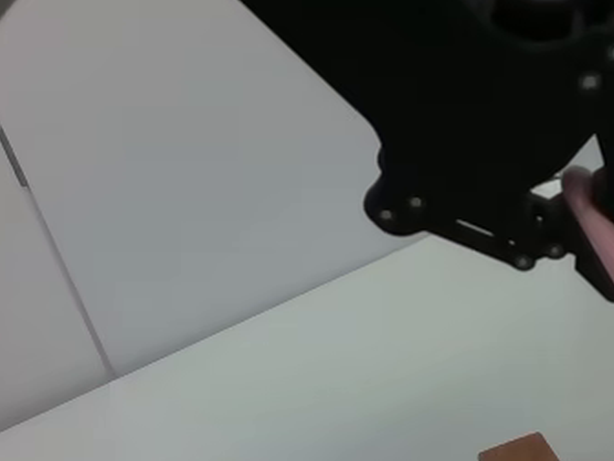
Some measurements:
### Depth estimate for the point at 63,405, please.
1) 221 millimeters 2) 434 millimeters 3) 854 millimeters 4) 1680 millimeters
3

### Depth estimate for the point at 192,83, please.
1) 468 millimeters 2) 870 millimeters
2

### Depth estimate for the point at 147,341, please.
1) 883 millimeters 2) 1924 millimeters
1

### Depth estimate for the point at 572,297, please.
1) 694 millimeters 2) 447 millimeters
1

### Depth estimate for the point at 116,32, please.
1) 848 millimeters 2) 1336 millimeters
1

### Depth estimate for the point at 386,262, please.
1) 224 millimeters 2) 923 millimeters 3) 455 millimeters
2

